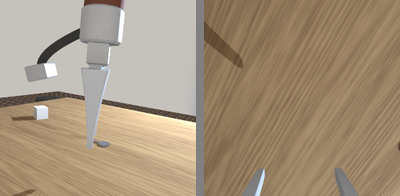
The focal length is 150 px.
Estimate depth: the surface at <247, 174>. Use inches. Digits only.
7.3
Distance between the surface at <392, 60> and the surface at <332, 12> please
Use inches. Digits only.
3.0
Estimate, in the real 3D scene, the distance from the surface at <276, 94> to the surface at <385, 54>. Use inches. Digits only.
4.6
Could you tell me how far apart the surface at <342, 37> and the surface at <247, 174> really are? Use inches. Digits only.
7.4
Say the depth of the surface at <332, 12>. Use inches. Digits only.
5.6
